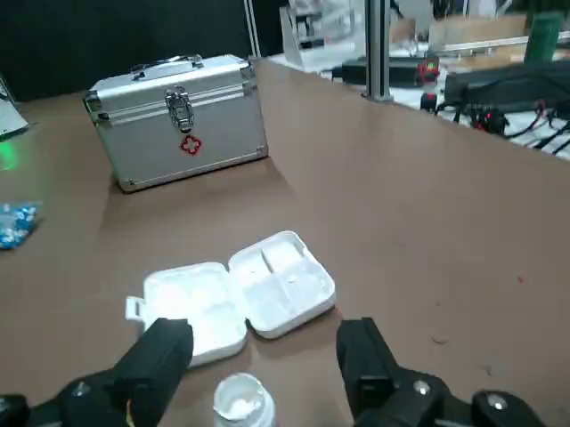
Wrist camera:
How far is it from the open medicine box at x=236, y=298 over to the spot at x=514, y=391 (cm)? Number only.
21.1
How far is it from the spot at x=270, y=310 over to the spot at x=278, y=342 (cm)? Number only.
2.6
How far is it from the spot at x=293, y=212 over to the spot at x=286, y=406 (cm)? Number only.
24.9
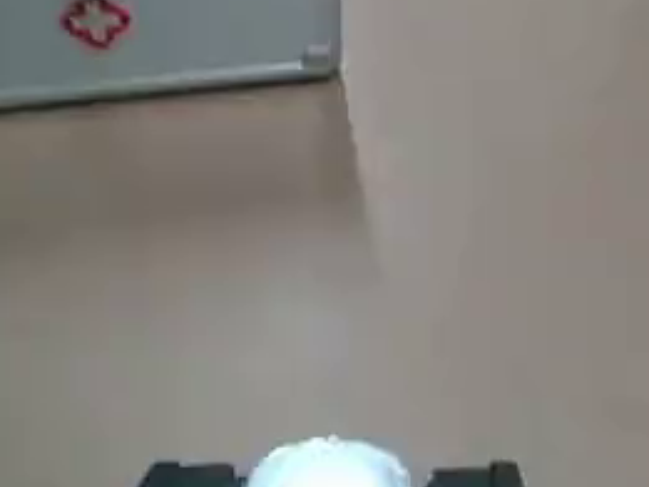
How far is it from the spot at x=326, y=282 over to the spot at x=366, y=11 (cm)? Number only.
21.5
How far is it from the spot at x=175, y=165 over to the spot at x=458, y=229 (cm)? Number only.
14.7
How far is it from the spot at x=396, y=21 over to the spot at x=317, y=346 (cm)? Number only.
24.2
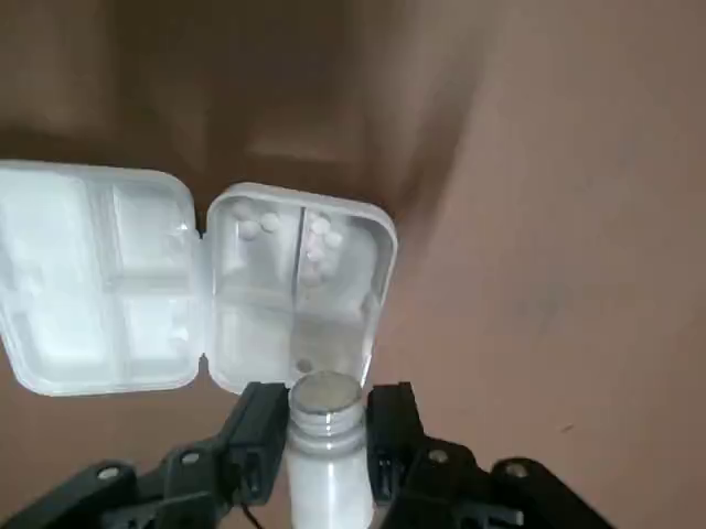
How far is it from the open medicine box at x=292, y=288 over to the spot at x=287, y=236 (cm)? Number only.
2.5
How far is it from the spot at x=128, y=50 over to the spot at x=535, y=347 (cm)? Number only.
23.3
How far is it from the spot at x=40, y=109 over to the spot at x=481, y=454 (cm)? Number only.
30.6
